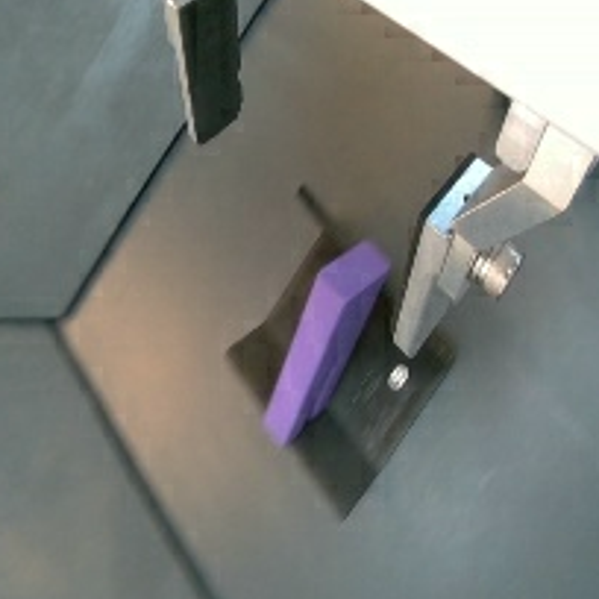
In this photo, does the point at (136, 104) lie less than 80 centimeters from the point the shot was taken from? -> yep
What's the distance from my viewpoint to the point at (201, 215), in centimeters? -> 39.6
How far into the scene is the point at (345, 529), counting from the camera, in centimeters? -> 33.0
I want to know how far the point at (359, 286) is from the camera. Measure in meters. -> 0.251
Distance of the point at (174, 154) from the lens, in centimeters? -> 41.1
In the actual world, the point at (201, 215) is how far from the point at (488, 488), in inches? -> 10.7
